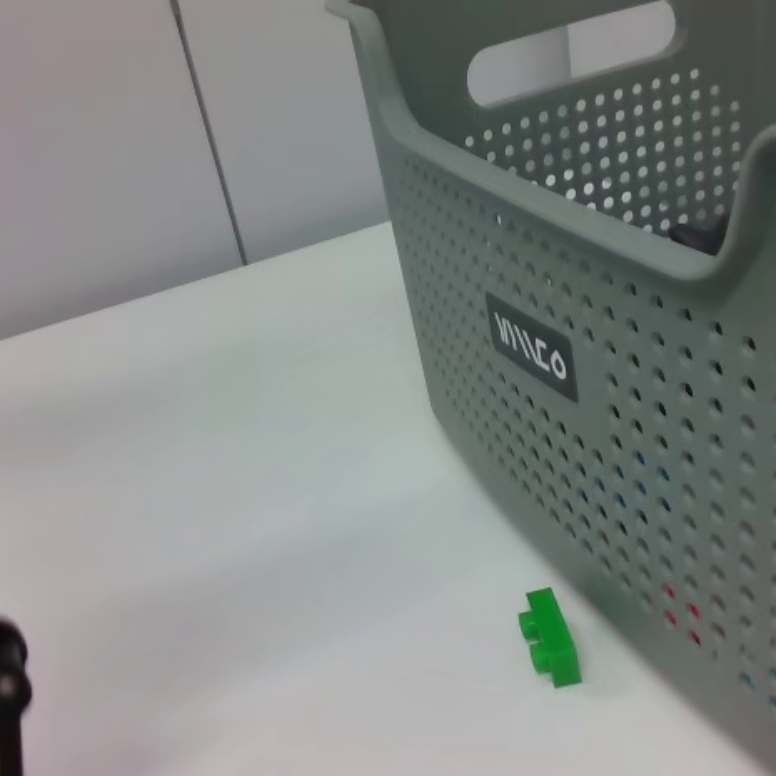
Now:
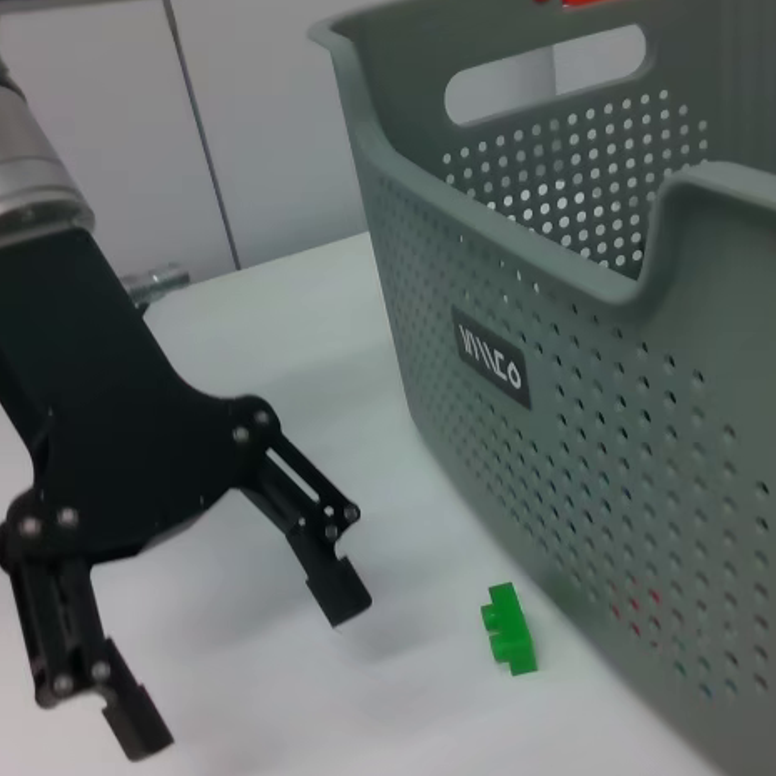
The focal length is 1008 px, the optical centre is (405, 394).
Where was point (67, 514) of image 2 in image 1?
moved
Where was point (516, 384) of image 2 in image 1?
[560, 375]
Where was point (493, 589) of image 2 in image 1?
[531, 595]
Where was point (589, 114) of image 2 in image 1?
[617, 94]
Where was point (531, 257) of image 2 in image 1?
[586, 234]
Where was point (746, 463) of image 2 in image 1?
out of view
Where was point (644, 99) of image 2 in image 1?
[675, 78]
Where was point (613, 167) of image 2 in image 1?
[641, 151]
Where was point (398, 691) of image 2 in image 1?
[432, 706]
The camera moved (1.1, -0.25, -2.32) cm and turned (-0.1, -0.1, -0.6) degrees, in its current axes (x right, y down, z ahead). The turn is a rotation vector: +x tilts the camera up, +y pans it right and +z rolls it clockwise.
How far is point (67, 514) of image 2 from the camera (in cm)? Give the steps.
Match in image 1: it moved, so can't triangulate
Depth by eye ≈ 28.7 cm
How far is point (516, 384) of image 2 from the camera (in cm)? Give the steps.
Match in image 1: (560, 375)
Lens distortion: small
Corrected for the turn = (560, 375) rotated by (0.1, 0.1, 0.6) degrees = (562, 375)
Parallax in x = 562 − 516 = 46 px
Pixels from centre = 562 − 405 = 157 px
Depth = (focal length × move right − pixels from centre × move ahead) ÷ parallax = (1008 × 1.1 − 157 × (-2.32)) ÷ 46 = (1108.8 − (-364.24)) ÷ 46 = 1473.04 ÷ 46 = 32.0 cm
